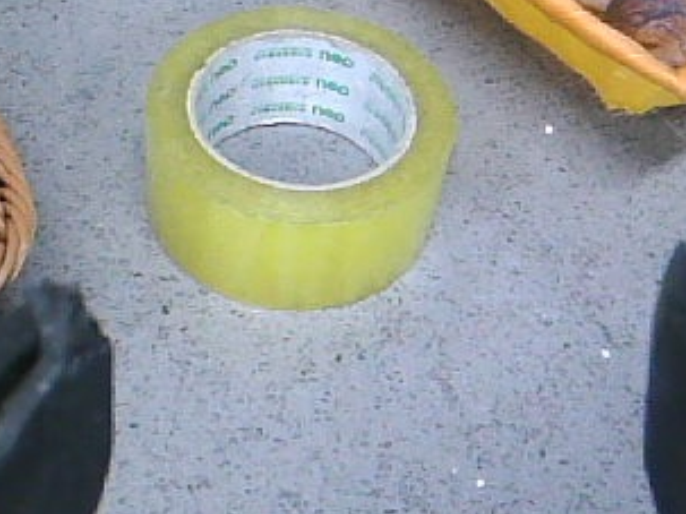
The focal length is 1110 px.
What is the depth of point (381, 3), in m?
0.518
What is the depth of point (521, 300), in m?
0.409
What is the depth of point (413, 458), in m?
0.357
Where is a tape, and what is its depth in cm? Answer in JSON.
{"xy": [281, 243], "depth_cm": 36.5}
